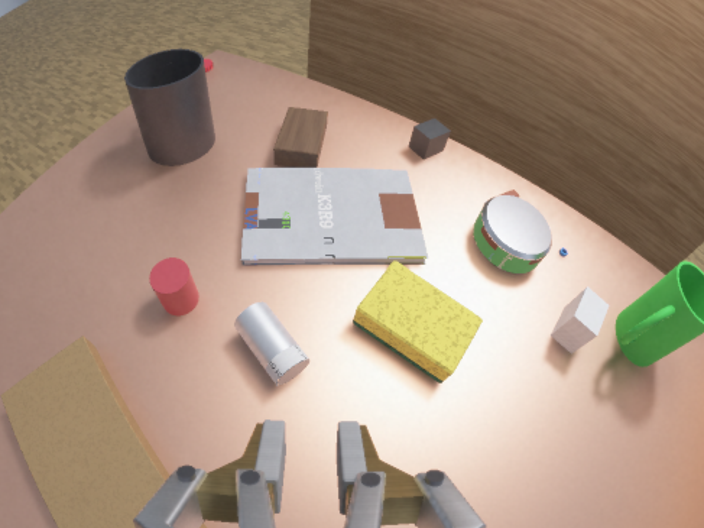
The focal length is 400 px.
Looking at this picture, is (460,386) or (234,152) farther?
(234,152)

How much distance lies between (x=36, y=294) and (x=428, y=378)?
39.0cm

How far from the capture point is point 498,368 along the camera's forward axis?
0.345 metres

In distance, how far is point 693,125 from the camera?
1.686 feet

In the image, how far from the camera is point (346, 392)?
31.6 centimetres

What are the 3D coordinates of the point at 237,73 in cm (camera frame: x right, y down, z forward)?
(-16.6, -29.3, 55.2)

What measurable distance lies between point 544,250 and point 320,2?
70.6 cm

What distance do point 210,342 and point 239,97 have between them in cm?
35.7

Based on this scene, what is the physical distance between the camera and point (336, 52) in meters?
0.834

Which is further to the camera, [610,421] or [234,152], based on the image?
[234,152]

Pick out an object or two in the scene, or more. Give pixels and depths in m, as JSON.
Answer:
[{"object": "block", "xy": [580, 320], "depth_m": 0.333}, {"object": "sponge", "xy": [418, 321], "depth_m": 0.327}, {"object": "battery", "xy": [271, 343], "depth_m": 0.297}, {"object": "box", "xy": [84, 444], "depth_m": 0.234}, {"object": "cylinder", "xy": [174, 285], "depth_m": 0.303}, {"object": "can", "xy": [512, 235], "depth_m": 0.388}]

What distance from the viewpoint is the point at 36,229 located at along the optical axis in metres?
0.361

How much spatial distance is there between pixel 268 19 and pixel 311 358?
2428 millimetres

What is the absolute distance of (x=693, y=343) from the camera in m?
0.394

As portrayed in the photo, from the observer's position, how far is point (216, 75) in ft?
1.786

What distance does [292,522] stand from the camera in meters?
0.253

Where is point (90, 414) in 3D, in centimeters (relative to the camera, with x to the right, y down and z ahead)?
(-19.8, 11.3, 24.7)

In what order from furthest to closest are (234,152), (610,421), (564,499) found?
(234,152) > (610,421) > (564,499)
